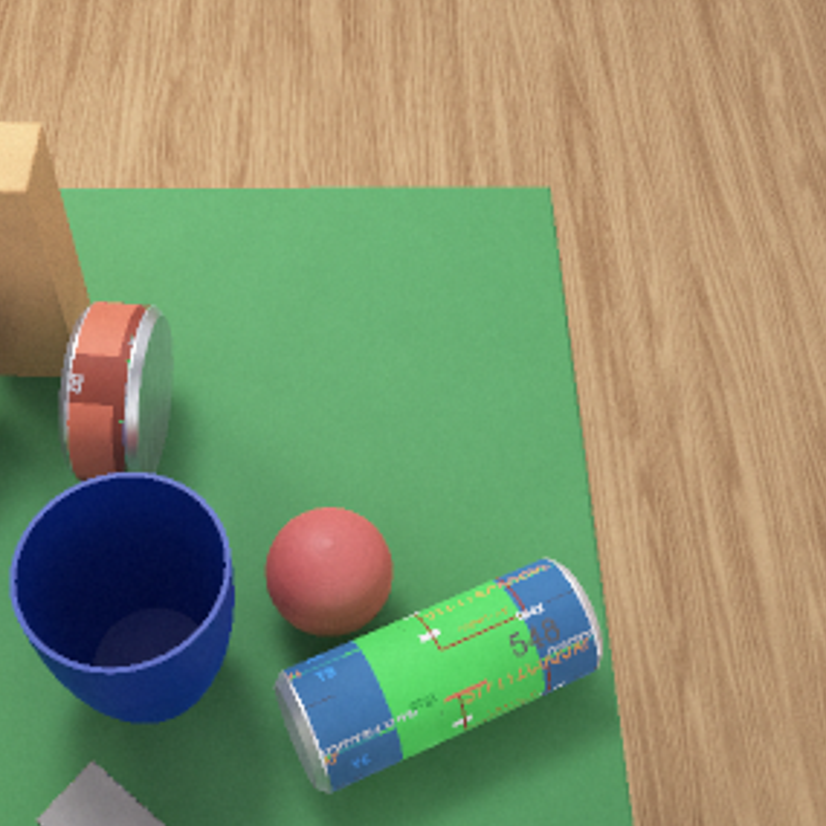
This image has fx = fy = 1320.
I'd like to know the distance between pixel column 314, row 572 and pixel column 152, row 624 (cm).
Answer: 9.0
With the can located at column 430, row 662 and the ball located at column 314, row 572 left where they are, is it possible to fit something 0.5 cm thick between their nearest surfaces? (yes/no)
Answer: Yes
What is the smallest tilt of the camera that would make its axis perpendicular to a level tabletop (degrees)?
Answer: 32
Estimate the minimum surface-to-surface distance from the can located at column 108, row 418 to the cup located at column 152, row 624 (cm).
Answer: 3.5
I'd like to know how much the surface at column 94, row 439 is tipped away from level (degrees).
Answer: 62
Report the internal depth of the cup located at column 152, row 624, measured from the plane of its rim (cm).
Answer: 9.8
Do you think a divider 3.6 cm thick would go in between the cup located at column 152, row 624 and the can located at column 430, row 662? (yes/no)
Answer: No
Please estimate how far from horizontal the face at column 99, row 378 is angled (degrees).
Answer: 23
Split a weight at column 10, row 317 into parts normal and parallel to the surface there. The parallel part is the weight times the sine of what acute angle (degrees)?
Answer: 90
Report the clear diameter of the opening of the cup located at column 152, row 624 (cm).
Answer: 8.0
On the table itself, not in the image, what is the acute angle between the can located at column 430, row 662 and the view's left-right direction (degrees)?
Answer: 26
